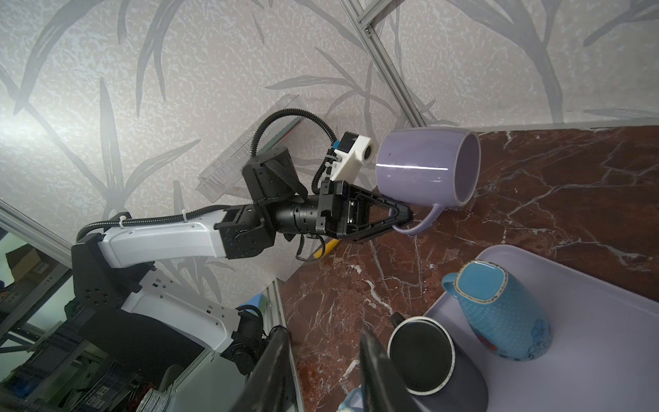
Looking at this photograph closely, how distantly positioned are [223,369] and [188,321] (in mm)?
360

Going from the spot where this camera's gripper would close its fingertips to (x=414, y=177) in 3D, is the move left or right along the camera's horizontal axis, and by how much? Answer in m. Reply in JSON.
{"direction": "right", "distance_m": 0.101}

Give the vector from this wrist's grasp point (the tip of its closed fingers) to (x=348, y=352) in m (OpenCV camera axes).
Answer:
(0.055, 0.209, 0.349)

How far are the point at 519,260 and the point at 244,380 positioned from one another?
0.639 m

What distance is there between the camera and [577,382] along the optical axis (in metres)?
0.239

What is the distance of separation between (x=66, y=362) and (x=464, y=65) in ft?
9.886

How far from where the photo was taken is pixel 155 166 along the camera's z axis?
2.142 ft

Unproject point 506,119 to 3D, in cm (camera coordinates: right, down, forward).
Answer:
(46.1, -20.5, 57.5)

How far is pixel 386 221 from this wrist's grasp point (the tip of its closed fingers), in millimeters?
209

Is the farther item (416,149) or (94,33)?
(94,33)

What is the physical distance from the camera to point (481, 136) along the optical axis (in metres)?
0.596

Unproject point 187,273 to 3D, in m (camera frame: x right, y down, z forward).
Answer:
(-0.431, 0.198, 0.751)

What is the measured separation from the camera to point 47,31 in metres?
0.525

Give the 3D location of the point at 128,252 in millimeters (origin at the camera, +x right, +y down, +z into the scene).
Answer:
(-291, 63, 351)

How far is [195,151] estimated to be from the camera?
67.3 centimetres

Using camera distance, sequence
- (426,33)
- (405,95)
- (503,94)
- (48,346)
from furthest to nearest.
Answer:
(48,346) > (405,95) > (426,33) > (503,94)

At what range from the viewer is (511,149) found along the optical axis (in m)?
0.502

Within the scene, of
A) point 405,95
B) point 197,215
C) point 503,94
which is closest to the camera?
point 197,215

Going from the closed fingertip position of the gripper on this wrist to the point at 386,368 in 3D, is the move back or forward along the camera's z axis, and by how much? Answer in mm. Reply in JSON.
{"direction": "back", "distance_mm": 24}

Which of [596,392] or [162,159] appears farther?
[162,159]

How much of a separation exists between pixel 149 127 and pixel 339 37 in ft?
1.970

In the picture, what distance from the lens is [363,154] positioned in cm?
32.2

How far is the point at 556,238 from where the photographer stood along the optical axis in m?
0.338

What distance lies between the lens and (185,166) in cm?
67.5

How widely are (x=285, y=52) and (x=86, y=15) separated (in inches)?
18.15

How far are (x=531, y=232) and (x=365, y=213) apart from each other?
0.281 m

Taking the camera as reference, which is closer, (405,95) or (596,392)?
(596,392)
